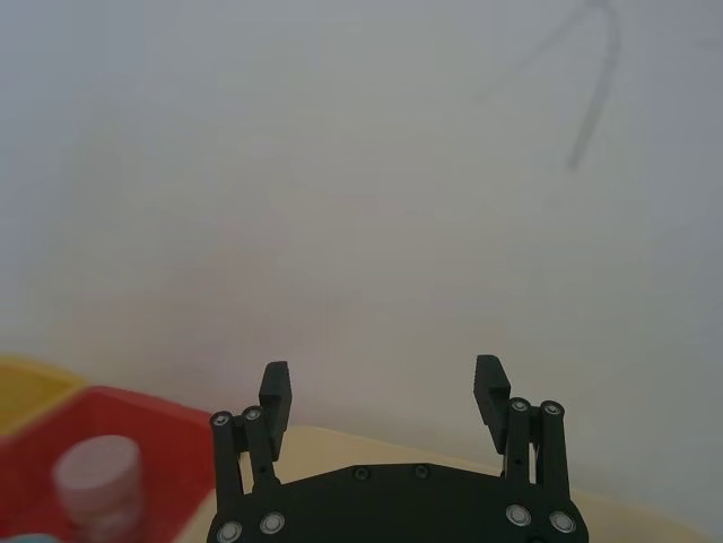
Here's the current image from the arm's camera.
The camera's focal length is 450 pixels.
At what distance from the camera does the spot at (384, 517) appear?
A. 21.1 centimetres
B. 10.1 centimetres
B
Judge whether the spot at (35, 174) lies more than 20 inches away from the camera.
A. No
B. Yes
A
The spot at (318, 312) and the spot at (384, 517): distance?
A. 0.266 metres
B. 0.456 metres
A
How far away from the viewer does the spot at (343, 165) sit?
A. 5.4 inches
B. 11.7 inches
B
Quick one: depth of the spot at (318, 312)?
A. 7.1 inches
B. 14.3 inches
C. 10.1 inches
B
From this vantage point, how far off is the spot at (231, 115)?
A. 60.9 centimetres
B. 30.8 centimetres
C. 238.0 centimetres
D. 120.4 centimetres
B
